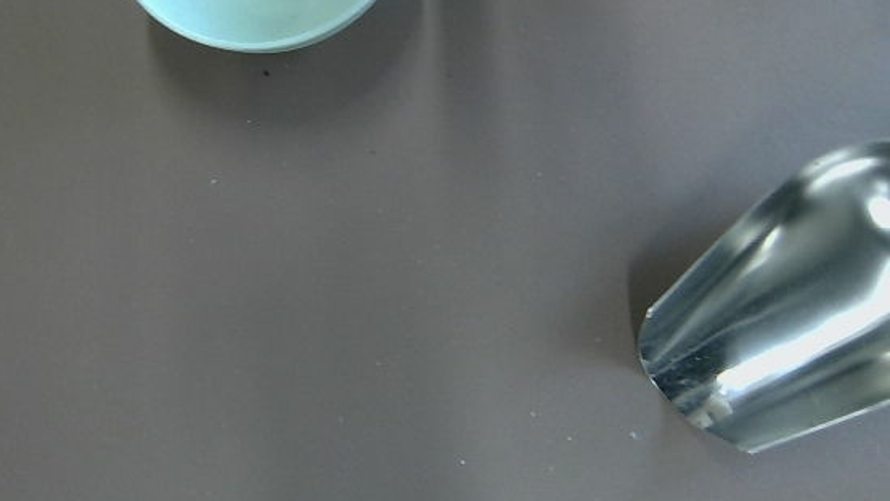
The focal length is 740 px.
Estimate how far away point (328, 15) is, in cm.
34.3
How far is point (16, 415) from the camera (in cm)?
35.2
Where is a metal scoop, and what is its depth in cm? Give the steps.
Position in the image: (767, 344)
Edges: (764, 198), (764, 447)
Apparent size = 447 - 198 = 249 px
Physical size ≈ 10.5 cm
Distance from the camera = focal length · physical size / apparent size = 740 · 10.5 / 249 = 31.2 cm
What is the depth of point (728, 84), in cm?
33.9
